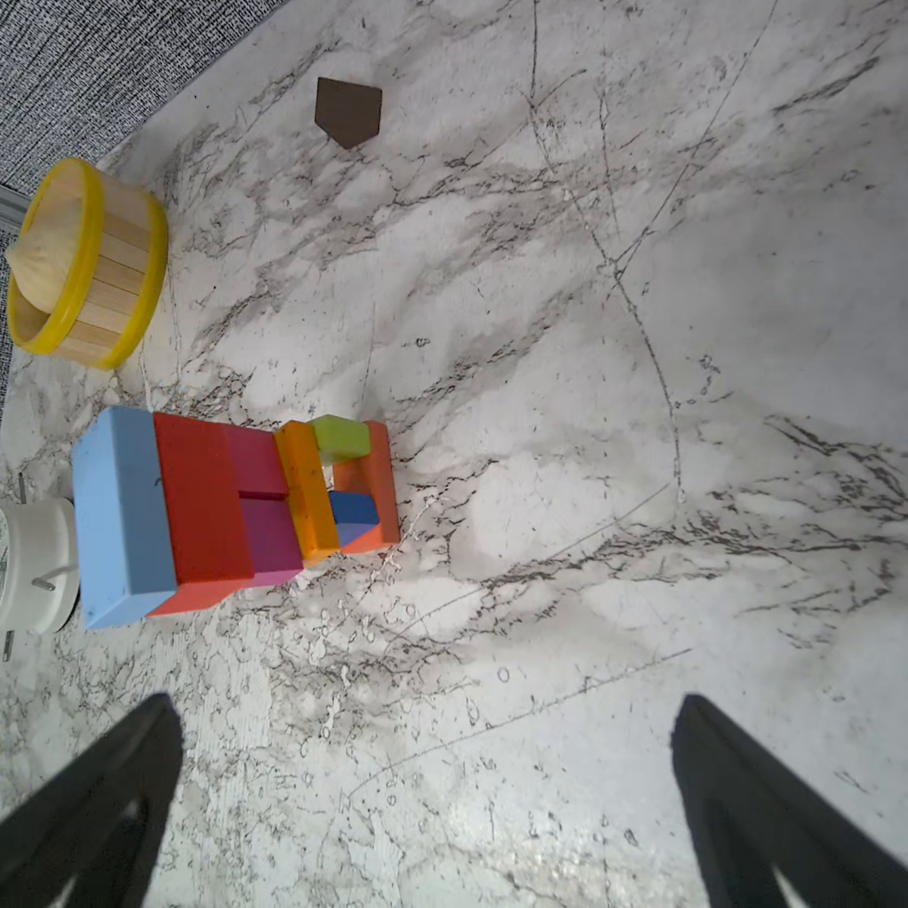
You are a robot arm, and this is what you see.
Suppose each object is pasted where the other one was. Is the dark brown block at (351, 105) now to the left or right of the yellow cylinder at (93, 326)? left
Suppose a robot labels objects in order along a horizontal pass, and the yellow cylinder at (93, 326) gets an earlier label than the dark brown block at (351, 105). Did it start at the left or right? left
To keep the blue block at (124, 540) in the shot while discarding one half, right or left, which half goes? right
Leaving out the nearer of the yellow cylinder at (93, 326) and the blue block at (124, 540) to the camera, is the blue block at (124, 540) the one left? no
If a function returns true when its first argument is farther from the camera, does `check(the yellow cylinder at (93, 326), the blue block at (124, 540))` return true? yes
